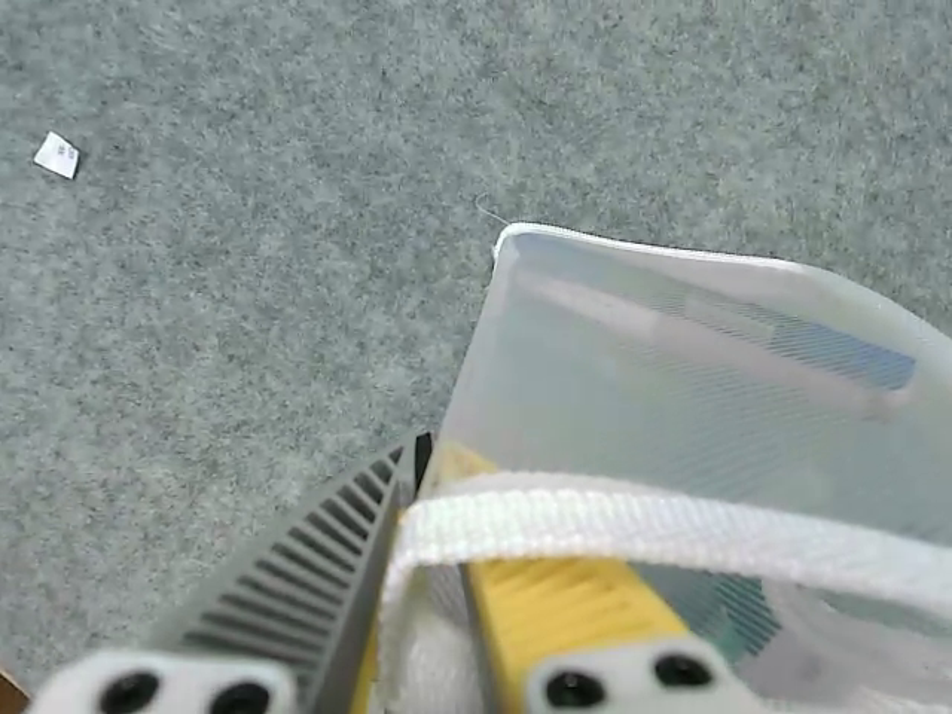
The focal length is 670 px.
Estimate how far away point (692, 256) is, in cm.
23.6
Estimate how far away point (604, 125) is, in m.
0.267
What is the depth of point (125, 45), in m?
0.242
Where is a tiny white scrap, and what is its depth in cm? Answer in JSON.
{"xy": [58, 153], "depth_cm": 24.4}
